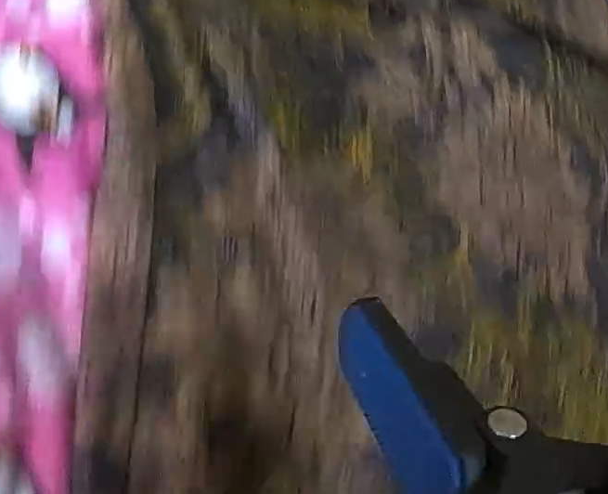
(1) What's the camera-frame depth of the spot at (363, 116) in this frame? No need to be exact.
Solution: 268 mm
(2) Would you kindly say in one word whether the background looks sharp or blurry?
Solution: Blurry
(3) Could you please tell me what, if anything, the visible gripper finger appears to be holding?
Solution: The visible finger does not appear to be holding anything.
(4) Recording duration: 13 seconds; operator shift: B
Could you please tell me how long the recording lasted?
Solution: 13 seconds
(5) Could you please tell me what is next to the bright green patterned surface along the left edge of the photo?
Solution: The surface is pink, not green; a brown strip is beside it.
